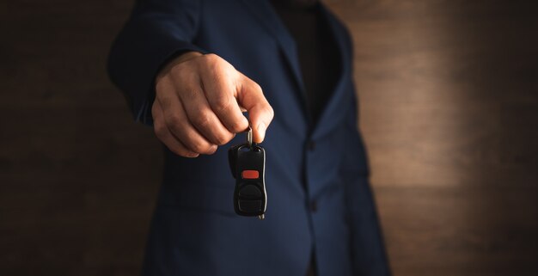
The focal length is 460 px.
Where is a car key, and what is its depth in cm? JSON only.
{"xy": [248, 178], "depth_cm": 40.9}
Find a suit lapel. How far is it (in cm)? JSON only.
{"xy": [339, 85], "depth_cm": 79.1}
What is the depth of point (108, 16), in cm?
112.6
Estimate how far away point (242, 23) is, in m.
0.71
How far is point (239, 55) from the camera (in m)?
0.71
